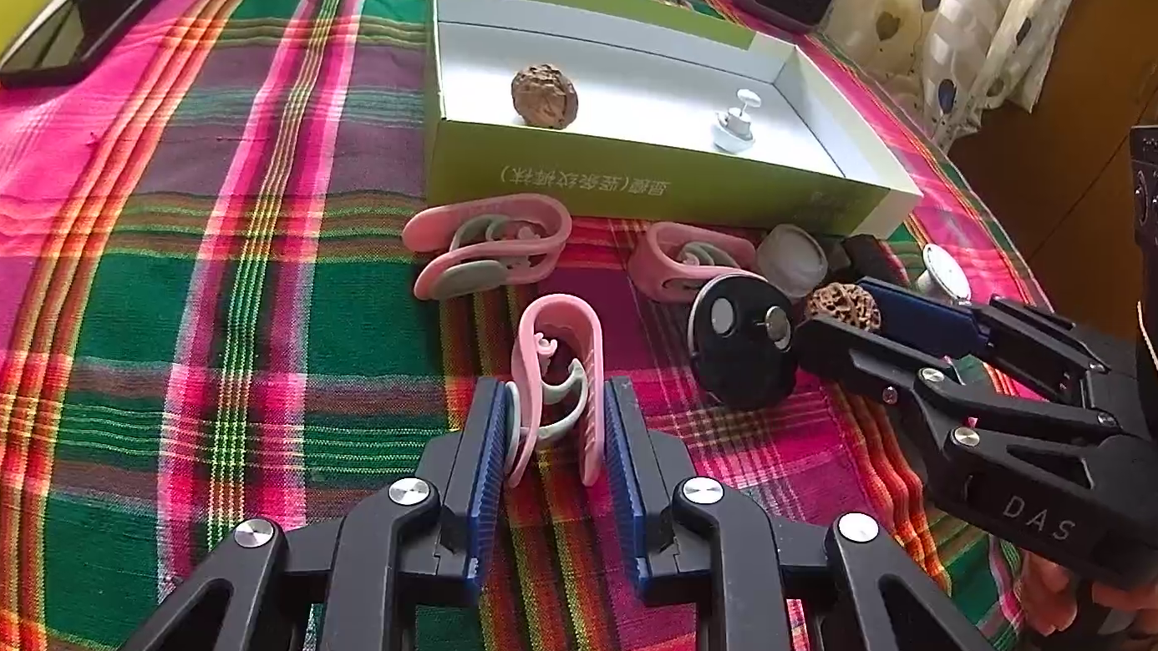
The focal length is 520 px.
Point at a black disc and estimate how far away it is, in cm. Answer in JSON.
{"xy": [741, 338], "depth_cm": 14.2}
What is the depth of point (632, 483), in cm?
8.0
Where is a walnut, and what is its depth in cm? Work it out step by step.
Pixel: (545, 96)
Opposite edges: (511, 96), (577, 96)
Apparent span = 577 - 511 = 66 px
Real span ~ 2.6 cm
Distance from the camera = focal length * real span / apparent span = 520 * 2.6 / 66 = 20.5 cm
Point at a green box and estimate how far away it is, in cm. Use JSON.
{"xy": [637, 184], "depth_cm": 17.2}
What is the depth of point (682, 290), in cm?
16.1
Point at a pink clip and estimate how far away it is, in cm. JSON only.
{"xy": [557, 380], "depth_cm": 12.9}
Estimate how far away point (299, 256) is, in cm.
14.0
